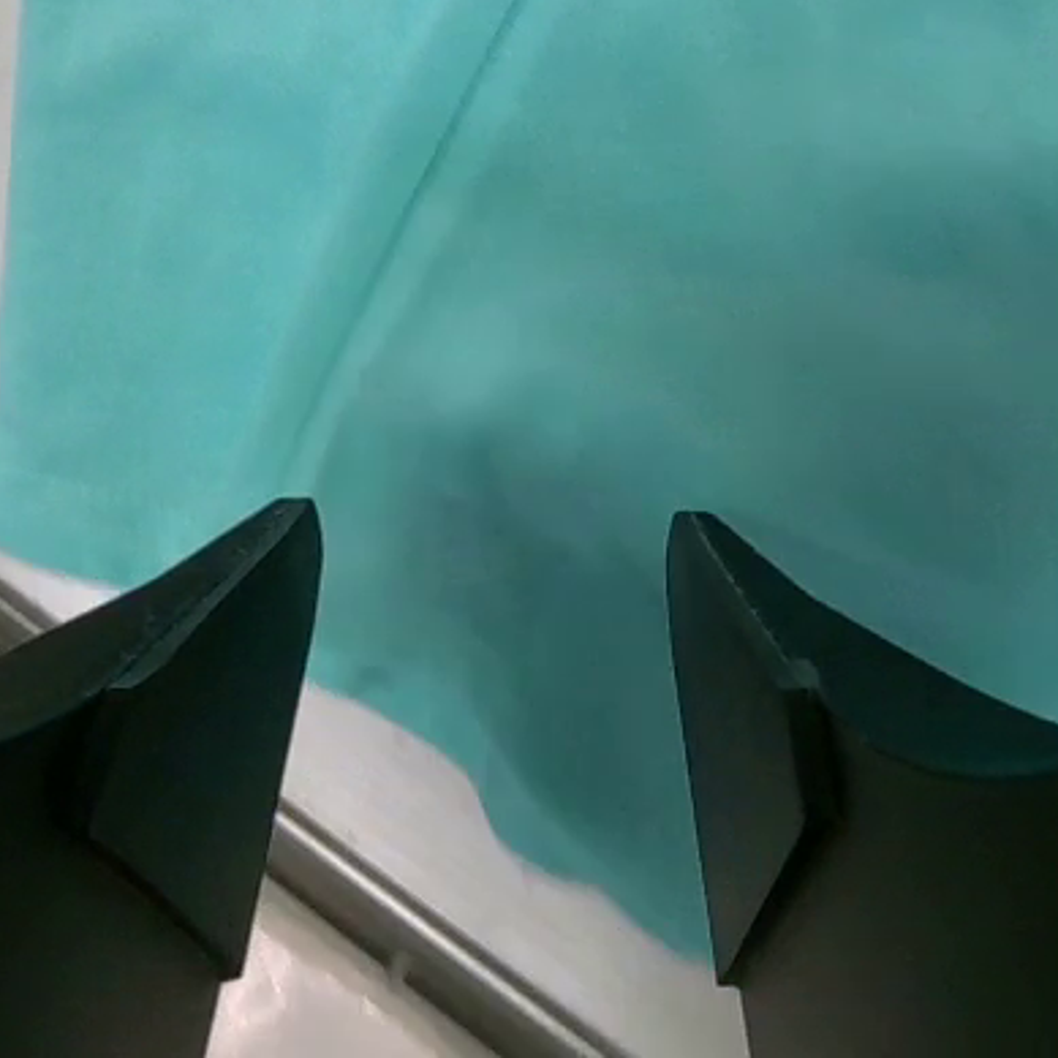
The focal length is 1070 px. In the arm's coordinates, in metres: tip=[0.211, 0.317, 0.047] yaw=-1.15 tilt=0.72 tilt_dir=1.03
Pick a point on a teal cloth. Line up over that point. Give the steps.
Teal cloth: pixel (868, 159)
Where the gripper would land: (589, 464)
Gap right in the picture ≈ 0.041 m
Gap up in the picture ≈ 0.052 m
Picture right, in the arm's axes = (cos(yaw), sin(yaw)) = (cos(-1.15), sin(-1.15)) = (0.408, -0.913)
Picture up, in the arm's axes = (-sin(yaw), cos(yaw)) = (0.913, 0.408)
Move = gap right × picture right + gap up × picture up = 0.041 × (0.408, -0.913) + 0.052 × (0.913, 0.408) = (0.064, -0.016) m
Target = tip + move = (0.211, 0.317) + (0.064, -0.016) = (0.275, 0.301) m
Length of the move = √(0.064² + (-0.016)²) = 0.066 m
Lined up to begin with (within 0.02 m)? 0.066 ≥ 0.02, so no
